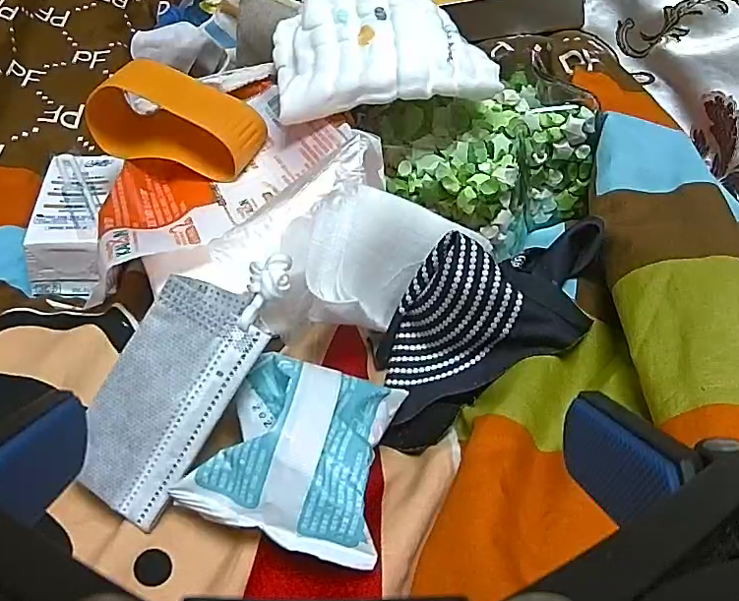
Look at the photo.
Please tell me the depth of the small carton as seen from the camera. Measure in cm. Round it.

36

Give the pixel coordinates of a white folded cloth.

(373, 50)

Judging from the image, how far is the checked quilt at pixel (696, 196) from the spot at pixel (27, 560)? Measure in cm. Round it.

not found

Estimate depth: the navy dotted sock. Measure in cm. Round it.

33

